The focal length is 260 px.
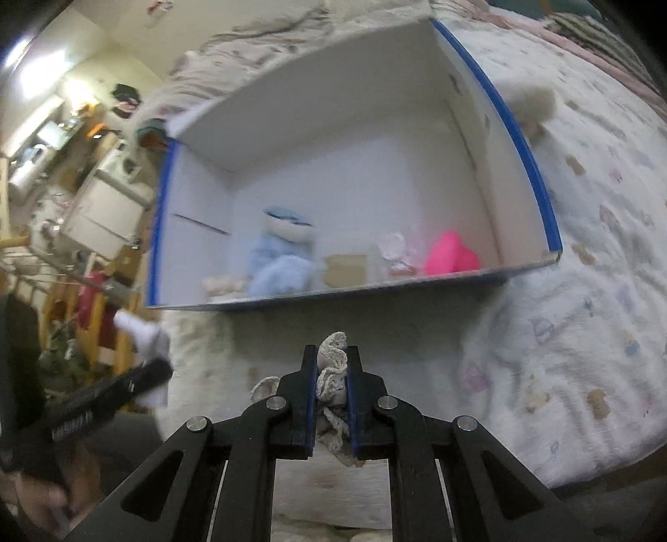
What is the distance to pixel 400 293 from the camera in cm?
22.6

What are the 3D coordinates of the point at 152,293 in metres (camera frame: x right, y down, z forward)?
(-0.190, 0.005, 0.224)

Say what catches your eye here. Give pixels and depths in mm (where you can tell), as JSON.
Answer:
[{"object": "cream plush toy", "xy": [534, 104]}, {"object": "white printed blanket", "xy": [584, 313]}, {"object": "box", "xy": [334, 138], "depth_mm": 282}, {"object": "light blue plush doll", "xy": [279, 259]}, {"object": "tan pouch", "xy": [346, 269], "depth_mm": 241}, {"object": "clear packet", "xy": [394, 248]}]

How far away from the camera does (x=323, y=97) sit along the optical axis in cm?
22.9

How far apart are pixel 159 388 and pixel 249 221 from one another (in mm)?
240

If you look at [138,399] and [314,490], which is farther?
[314,490]

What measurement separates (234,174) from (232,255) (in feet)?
0.451

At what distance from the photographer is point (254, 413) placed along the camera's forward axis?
0.233 feet

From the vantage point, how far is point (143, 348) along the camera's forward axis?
0.475 feet

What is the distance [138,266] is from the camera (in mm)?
1733

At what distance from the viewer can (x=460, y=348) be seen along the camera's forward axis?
186 mm

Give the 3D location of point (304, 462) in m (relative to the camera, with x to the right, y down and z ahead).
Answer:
(-0.025, 0.161, 0.198)

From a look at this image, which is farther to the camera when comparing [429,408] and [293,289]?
[293,289]

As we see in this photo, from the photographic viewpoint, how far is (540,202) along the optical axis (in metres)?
0.092

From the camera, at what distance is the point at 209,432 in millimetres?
62

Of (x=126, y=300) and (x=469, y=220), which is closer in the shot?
(x=469, y=220)

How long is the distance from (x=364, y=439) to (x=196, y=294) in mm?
281

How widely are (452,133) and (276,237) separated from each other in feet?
0.732
